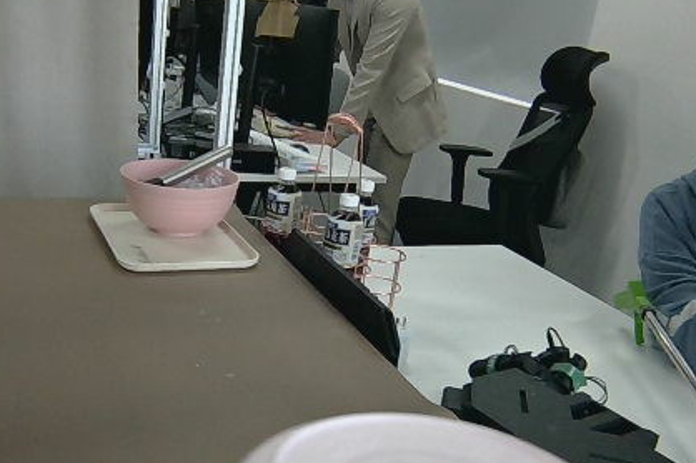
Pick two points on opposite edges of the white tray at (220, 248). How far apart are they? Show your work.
True span ≈ 26.2 cm
Edges: (103, 232), (257, 260)
Span in the image = sqrt((257 - 103)^2 + (260 - 232)^2) = 157 px
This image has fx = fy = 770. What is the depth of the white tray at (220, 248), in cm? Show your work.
Distance from the camera = focal length * true span / span in the image = 770 * 26.2 / 157 = 128.5 cm
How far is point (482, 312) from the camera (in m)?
1.409
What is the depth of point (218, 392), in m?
0.825
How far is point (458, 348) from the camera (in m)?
1.249
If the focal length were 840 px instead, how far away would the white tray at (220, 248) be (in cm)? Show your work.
Distance from the camera = focal length * true span / span in the image = 840 * 26.2 / 157 = 140.2 cm
